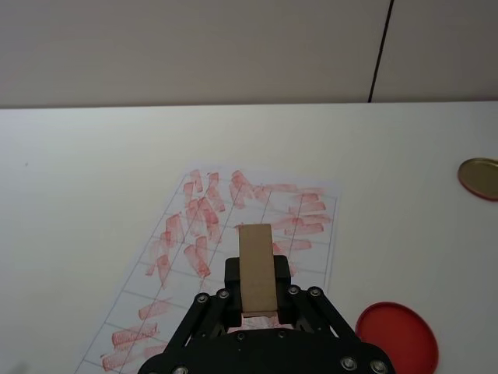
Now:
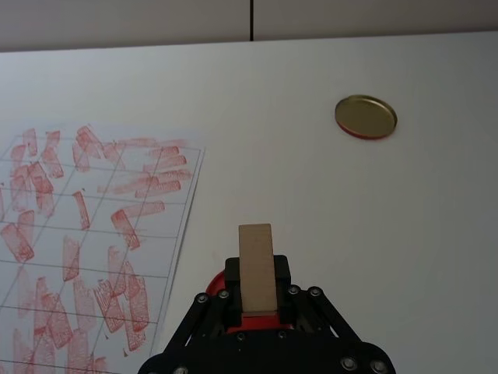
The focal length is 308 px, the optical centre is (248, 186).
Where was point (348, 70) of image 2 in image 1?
[467, 133]
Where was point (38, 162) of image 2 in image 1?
[204, 197]
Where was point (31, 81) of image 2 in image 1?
[191, 130]
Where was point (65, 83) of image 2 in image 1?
[217, 133]
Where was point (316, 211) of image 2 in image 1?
[447, 263]
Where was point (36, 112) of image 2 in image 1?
[198, 156]
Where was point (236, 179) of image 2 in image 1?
[371, 227]
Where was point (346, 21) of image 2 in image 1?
[463, 87]
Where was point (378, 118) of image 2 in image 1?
out of view
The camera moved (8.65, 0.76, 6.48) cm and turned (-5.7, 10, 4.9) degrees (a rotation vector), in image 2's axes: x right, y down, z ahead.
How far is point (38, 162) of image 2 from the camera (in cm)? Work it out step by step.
In image 1: (204, 197)
Lens distortion: small
Without the rotation = (204, 197) rotated by (5.7, -10, -4.9) degrees = (147, 172)
Parallax in x = 147 - 38 = 109 px
Pixels from centre = 147 - 248 = -101 px
Depth = (focal length × move right - pixels from centre × move ahead) / parallax = (308 × 8.65 - (-101) × 6.48) / 109 = (2664.2 - (-654.48)) / 109 = 3318.68 / 109 = 30.4 cm
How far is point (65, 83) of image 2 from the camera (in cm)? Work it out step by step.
In image 1: (217, 133)
Lens distortion: small
Without the rotation = (217, 133) rotated by (5.7, -10, -4.9) degrees = (154, 104)
Parallax in x = 154 - 65 = 89 px
Pixels from centre = 154 - 248 = -94 px
Depth = (focal length × move right - pixels from centre × move ahead) / parallax = (308 × 8.65 - (-94) × 6.48) / 89 = (2664.2 - (-609.12)) / 89 = 3273.32 / 89 = 36.8 cm
